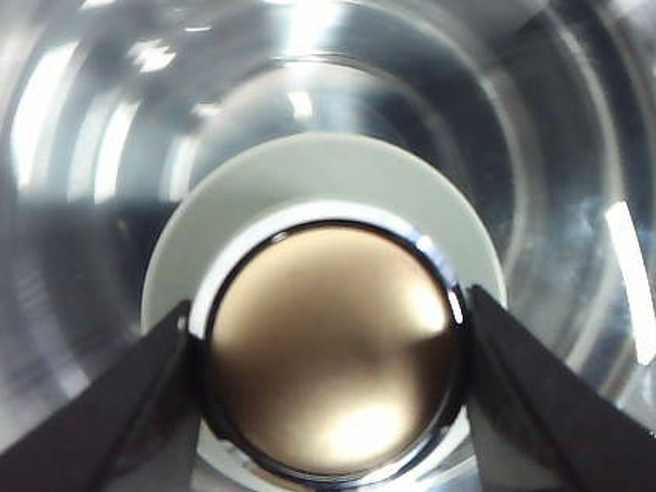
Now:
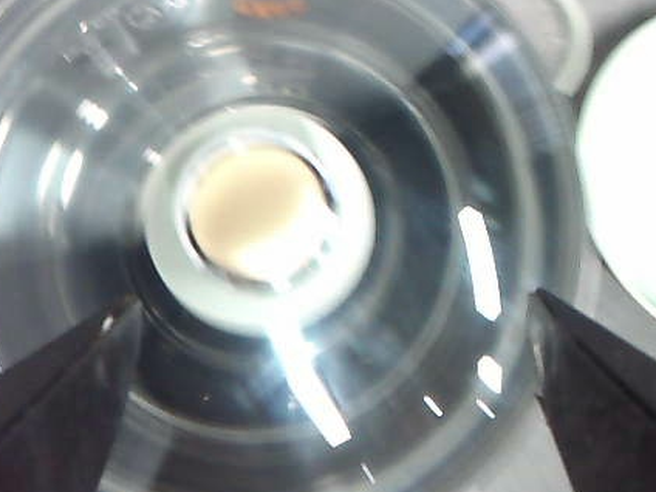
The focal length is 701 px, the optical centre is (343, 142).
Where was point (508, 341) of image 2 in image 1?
[581, 333]
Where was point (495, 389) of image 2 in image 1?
hidden
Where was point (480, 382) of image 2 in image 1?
hidden
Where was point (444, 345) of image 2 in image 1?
hidden
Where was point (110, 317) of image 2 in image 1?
on the gripper
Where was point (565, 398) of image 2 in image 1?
on the gripper
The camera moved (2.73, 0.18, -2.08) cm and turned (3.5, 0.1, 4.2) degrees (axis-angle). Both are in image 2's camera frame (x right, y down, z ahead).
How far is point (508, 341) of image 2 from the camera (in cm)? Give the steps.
Match in image 1: (581, 333)
Lens distortion: small
With the camera's turn undone = (581, 333) rotated by (-3.5, -0.1, -4.2) degrees = (599, 361)
Disparity in x = 599 - 508 = 91 px
Pixels from centre = 599 - 343 = 256 px
Depth = (focal length × move right - pixels from centre × move ahead) / disparity = (701 × 2.73 - 256 × (-2.08)) / 91 = (1913.73 - (-532.48)) / 91 = 2446.21 / 91 = 26.9 cm
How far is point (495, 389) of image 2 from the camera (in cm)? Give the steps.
Match in image 1: hidden, so can't triangulate
Estimated depth ≈ 26.4 cm
